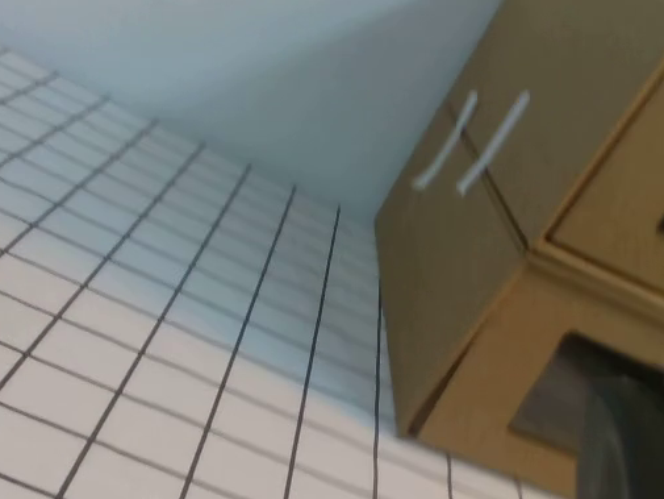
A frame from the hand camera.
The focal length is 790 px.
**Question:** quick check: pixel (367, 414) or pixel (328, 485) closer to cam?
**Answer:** Pixel (328, 485).

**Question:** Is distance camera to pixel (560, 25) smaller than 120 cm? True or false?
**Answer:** True.

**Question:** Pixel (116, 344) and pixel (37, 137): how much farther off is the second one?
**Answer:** 17 cm.

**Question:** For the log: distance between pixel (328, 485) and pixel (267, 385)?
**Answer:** 8 cm.

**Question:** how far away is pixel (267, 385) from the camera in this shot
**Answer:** 46 cm.

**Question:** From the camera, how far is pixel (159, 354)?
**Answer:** 44 cm.

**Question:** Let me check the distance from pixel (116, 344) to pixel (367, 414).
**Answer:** 15 cm.

